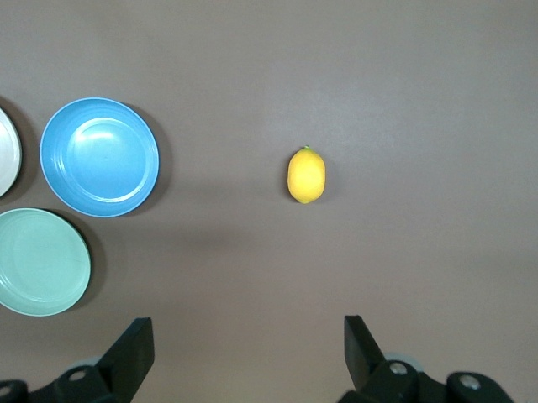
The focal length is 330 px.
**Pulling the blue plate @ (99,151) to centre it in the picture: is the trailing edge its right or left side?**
Left.

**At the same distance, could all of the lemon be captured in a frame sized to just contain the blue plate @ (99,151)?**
Yes.

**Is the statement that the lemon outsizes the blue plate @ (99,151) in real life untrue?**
Yes.

